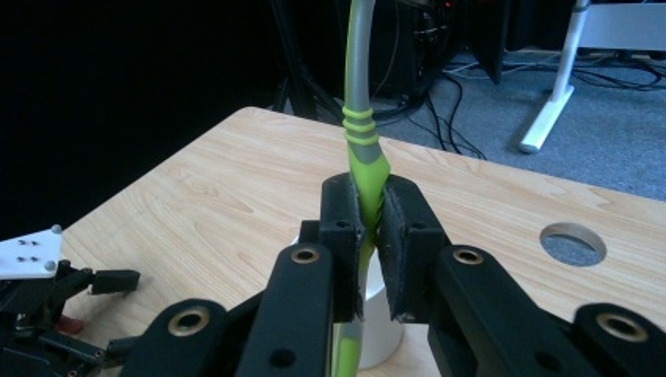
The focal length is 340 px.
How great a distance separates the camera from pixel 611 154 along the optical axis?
3.792ft

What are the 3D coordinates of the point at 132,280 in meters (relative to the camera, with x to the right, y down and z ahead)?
(-0.213, 0.098, 0.362)

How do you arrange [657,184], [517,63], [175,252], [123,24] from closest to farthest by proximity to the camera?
[175,252] → [123,24] → [657,184] → [517,63]

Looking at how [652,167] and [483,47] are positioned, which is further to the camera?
[483,47]

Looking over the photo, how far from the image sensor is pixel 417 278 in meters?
0.078

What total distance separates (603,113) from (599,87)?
0.219m

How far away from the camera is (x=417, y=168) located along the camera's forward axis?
1.387 ft

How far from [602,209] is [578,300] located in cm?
10.8

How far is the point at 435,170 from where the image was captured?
1.352 ft

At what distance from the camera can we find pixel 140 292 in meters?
0.368

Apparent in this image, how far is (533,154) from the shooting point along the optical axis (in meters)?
1.238

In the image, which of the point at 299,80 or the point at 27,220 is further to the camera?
the point at 299,80

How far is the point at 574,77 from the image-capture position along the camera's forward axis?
1.549 meters

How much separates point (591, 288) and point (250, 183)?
389 mm

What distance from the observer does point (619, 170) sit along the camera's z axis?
43.13 inches

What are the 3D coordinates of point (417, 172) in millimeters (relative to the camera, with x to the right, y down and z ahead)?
(103, -20, 418)

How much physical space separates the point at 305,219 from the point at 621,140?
1.334 metres

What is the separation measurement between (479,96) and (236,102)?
110.1 cm

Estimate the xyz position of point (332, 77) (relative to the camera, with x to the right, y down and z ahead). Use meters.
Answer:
(-0.001, -0.521, 1.613)

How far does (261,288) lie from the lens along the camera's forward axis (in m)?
0.342

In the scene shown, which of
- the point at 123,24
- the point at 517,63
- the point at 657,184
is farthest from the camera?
the point at 517,63

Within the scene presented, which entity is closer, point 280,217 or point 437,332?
point 437,332

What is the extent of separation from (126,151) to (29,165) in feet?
0.733
